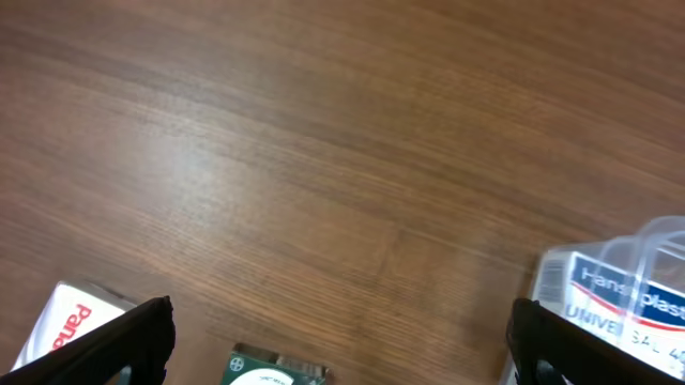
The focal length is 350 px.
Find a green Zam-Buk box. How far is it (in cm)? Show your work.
Position in the image: (258, 367)
Endpoints: (228, 364), (314, 364)
Span in the image = 314 - 228 = 86 px
True span ≈ 5.8 cm
Depth = focal length · true span / span in the image = 350 · 5.8 / 86 = 23.6 cm
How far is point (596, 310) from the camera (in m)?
0.21
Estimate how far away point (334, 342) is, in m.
0.25
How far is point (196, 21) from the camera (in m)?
0.28
